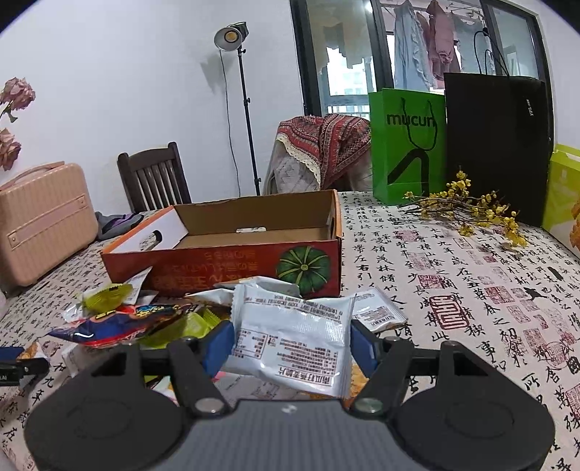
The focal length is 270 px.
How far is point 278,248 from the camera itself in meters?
0.272

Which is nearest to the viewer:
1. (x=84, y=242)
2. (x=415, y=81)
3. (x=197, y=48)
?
(x=84, y=242)

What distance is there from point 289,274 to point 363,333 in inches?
6.94

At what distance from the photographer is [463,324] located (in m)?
0.218

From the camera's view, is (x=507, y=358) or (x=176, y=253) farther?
(x=176, y=253)

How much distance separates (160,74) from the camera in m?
1.107

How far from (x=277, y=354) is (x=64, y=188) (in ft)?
2.292

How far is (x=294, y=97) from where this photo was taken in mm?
1794

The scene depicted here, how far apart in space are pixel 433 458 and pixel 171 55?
1697 millimetres

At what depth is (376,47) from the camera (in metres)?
1.609

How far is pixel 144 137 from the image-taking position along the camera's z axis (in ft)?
3.398

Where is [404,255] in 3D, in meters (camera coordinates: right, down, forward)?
(0.164, 0.026, 0.365)

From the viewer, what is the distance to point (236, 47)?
1.393m

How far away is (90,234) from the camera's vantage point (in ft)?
1.908

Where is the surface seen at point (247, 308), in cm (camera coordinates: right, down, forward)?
(-2.1, 3.6, 12.9)

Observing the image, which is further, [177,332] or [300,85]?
[300,85]

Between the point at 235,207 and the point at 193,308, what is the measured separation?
0.930 feet

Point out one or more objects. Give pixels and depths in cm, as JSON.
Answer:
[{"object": "silver-white snack packet", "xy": [290, 336], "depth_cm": 12.0}, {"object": "open orange cardboard box", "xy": [231, 250], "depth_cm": 27.9}]
